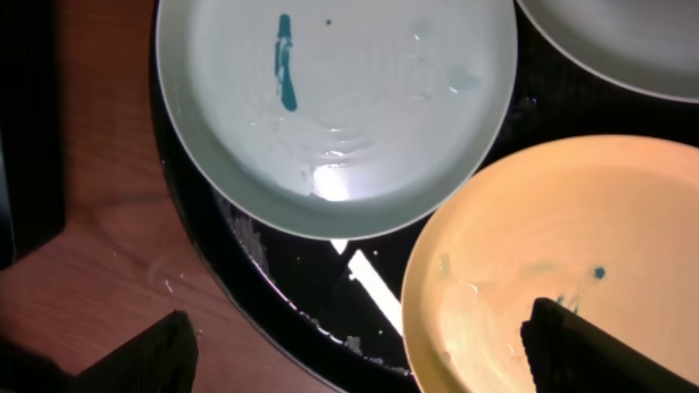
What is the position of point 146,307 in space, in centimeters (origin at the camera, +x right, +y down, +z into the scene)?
(-15.5, 8.5, 32.8)

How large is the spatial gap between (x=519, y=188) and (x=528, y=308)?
6.6 centimetres

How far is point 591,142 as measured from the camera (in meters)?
0.189

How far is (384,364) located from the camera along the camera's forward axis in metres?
0.269

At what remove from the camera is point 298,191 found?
0.250 metres

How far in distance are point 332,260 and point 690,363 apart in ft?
0.618

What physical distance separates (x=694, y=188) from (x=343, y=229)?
0.166 meters

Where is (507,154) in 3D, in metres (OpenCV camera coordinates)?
(0.080, -0.022, 0.217)

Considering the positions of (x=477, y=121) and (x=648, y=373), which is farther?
(x=477, y=121)

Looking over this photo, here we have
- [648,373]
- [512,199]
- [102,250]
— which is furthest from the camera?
[102,250]

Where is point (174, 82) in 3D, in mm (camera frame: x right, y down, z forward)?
(-99, -64, 239)

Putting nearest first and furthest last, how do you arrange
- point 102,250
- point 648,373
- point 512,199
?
point 648,373 < point 512,199 < point 102,250

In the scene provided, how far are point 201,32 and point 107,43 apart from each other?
7.9cm

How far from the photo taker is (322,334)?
0.909 feet

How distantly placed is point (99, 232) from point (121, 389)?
0.292 meters

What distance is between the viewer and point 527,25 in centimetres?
19.7

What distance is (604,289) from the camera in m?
0.214

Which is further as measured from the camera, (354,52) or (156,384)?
(354,52)

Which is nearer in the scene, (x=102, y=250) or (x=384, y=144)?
(x=384, y=144)

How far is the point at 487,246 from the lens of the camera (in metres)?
0.226

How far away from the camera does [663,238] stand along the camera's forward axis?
20.1cm

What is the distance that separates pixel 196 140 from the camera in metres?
0.247

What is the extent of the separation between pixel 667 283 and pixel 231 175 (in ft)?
0.764
